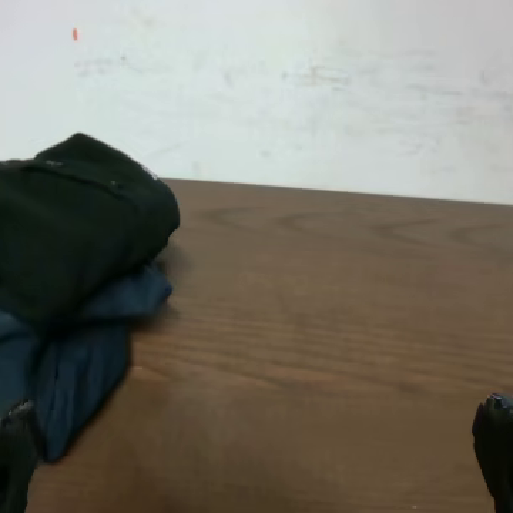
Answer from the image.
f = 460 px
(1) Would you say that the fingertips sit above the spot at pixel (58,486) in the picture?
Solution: Yes.
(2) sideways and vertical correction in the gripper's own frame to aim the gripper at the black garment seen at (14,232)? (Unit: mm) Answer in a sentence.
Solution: Aligning the claw with the black garment seen at (14,232) in the gripper's own frame takes 137 mm to the left and 29 mm down.
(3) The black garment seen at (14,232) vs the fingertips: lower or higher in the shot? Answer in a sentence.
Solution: In the shot, the black garment seen at (14,232) appears higher than the fingertips.
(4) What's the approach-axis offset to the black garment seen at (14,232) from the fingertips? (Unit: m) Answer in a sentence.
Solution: Only counting the approach direction, the black garment seen at (14,232) is forward of the fingertip plane by 0.167 m.
